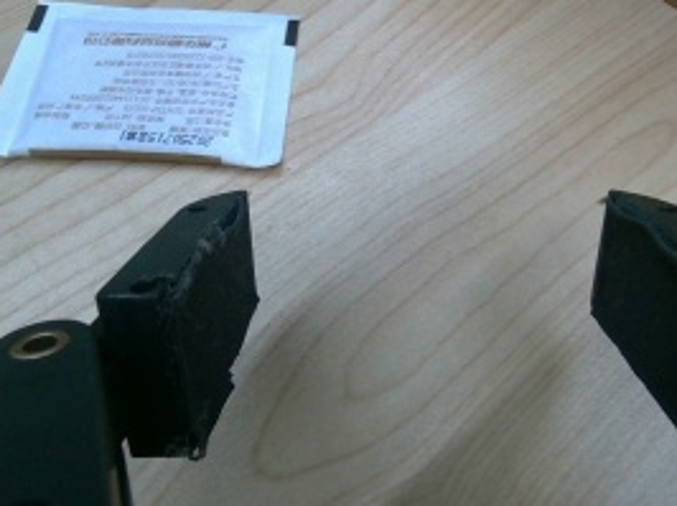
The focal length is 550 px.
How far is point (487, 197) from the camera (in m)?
0.128
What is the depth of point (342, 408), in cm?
10.7
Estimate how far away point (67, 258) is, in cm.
11.8
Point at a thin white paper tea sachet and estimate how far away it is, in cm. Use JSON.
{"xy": [133, 82], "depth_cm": 13.7}
